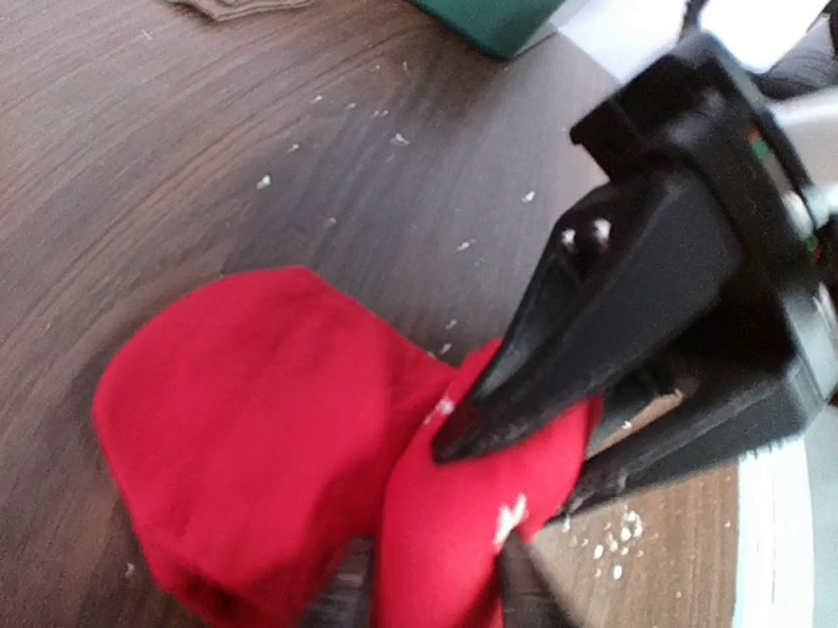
In the end effector's frame, what is the left/right and up/down move toward the red sock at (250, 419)?
(1) 0.04 meters right / 0.03 meters down
(2) 0.04 meters left / 0.03 meters down
(3) 0.04 meters left / 0.03 meters up
(4) 0.04 meters right / 0.03 meters up
Answer:
3
How much more forward travel do the fingers need to be level with the red sock?
Answer:
0.01 meters
